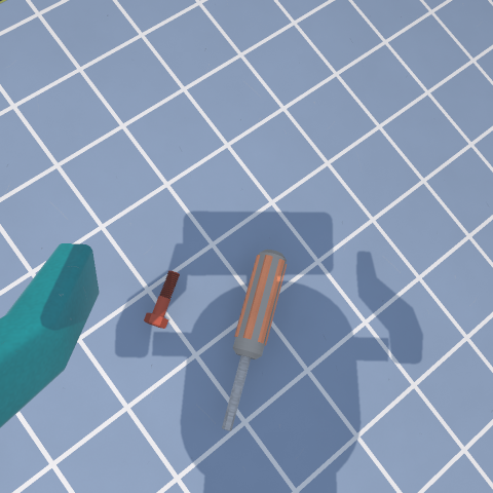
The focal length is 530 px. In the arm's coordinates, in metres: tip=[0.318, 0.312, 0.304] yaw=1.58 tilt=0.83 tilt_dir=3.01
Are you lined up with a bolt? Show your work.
Bolt: at (162, 302)
Where the gripper would land if it went straight down: (214, 340)
Error right in the image ≈ -0.034 m
Error up in the image ≈ 0.020 m
Image right, in the arm's axes = (cos(yaw), sin(yaw)) = (cos(1.58), sin(1.58)) = (-0.009, 1.000)
Image up, in the arm's axes = (-sin(yaw), cos(yaw)) = (-1.000, -0.009)
Move = error right * image right + error up * image up = -0.034 * (-0.009, 1.000) + 0.020 * (-1.000, -0.009) = (-0.020, -0.034) m
Target = tip + move = (0.318, 0.312) + (-0.020, -0.034) = (0.298, 0.278) m
Distance to move = sqrt((-0.020)^2 + (-0.034)^2) = 0.039 m
Lined up (within 0.02 m)? 0.039 >= 0.02, so no
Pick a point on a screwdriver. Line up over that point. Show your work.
Screwdriver: at (255, 320)
Where the gripper would land if it went straight down: (214, 340)
Error right in the image ≈ 0.023 m
Error up in the image ≈ 0.012 m
Image right, in the arm's axes = (cos(yaw), sin(yaw)) = (cos(1.58), sin(1.58)) = (-0.009, 1.000)
Image up, in the arm's axes = (-sin(yaw), cos(yaw)) = (-1.000, -0.009)
Move = error right * image right + error up * image up = 0.023 * (-0.009, 1.000) + 0.012 * (-1.000, -0.009) = (-0.012, 0.023) m
Target = tip + move = (0.318, 0.312) + (-0.012, 0.023) = (0.306, 0.335) m
Distance to move = sqrt((-0.012)^2 + 0.023^2) = 0.026 m
Lined up before the move (within 0.02 m)? 0.026 >= 0.02, so no
